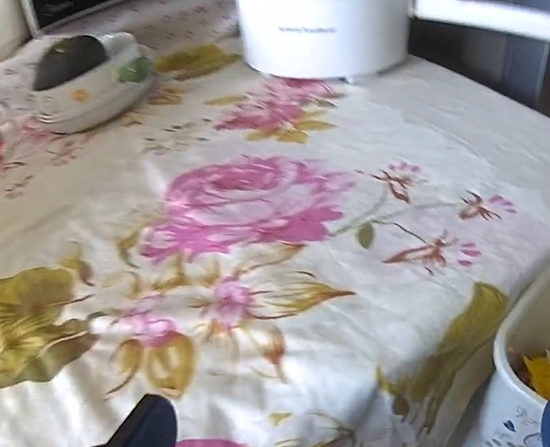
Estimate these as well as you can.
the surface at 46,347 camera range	0.28 meters
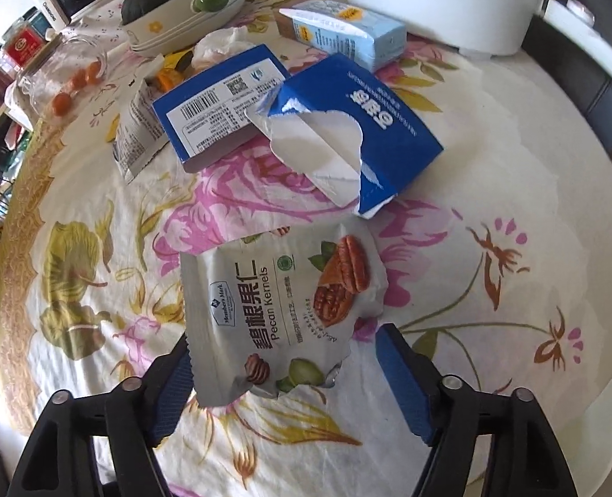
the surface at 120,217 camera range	0.18 meters
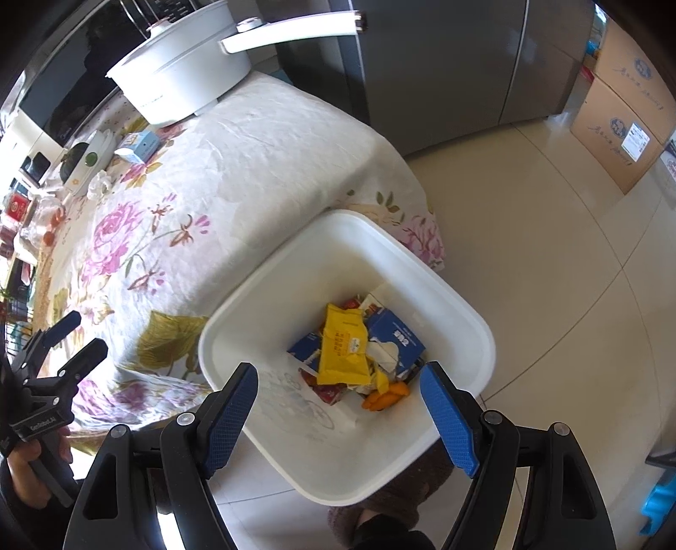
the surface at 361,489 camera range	0.18 meters
